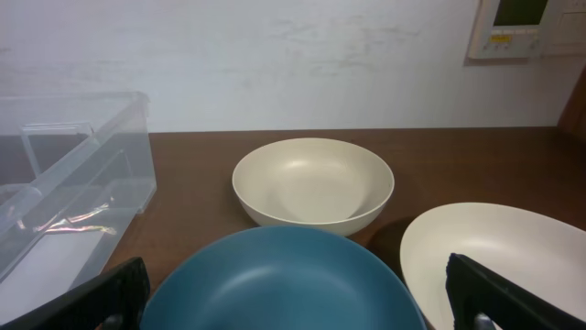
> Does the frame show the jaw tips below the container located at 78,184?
Yes.
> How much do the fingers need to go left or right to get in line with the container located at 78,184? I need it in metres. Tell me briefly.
Close to 0.180 metres left.
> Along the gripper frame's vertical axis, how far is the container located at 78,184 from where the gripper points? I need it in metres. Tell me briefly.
Shift 0.048 metres down.
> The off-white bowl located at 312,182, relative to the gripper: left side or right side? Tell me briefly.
The off-white bowl located at 312,182? right.
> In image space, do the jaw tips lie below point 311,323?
No.
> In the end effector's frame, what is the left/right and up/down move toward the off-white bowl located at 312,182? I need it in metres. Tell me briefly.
Go 0.031 metres right and 0.139 metres down.
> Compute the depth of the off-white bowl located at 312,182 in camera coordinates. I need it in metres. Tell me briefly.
I'd estimate 0.444 metres.
